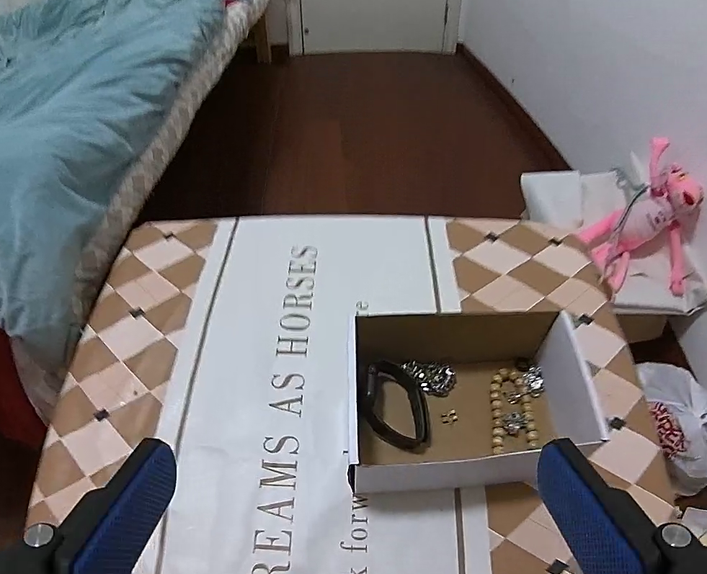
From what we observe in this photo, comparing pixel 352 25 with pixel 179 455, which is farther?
pixel 352 25

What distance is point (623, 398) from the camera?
35.1 cm

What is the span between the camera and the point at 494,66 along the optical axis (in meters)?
1.821

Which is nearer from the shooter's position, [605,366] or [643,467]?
[643,467]

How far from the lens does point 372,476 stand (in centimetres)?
27.1

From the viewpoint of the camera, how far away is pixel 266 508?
0.295m

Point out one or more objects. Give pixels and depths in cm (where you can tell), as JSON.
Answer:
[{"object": "beaded bracelet", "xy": [507, 411]}, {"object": "cardboard box", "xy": [445, 476], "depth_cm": 27.8}]

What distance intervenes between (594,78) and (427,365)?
115.7 cm

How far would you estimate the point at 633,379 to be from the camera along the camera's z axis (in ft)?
1.194

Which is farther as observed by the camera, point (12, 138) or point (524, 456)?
point (12, 138)

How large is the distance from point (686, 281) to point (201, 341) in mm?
935

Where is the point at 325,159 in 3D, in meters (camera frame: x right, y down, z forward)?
(-0.094, -0.428, 1.440)

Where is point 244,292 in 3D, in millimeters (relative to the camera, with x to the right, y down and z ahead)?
(-110, 5, 440)

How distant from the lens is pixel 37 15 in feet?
4.000

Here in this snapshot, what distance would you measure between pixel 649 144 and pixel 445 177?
2.179 feet

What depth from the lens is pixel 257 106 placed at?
1.749 meters

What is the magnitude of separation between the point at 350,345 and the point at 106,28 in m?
1.299

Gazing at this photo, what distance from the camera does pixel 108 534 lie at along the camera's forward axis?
0.225 ft
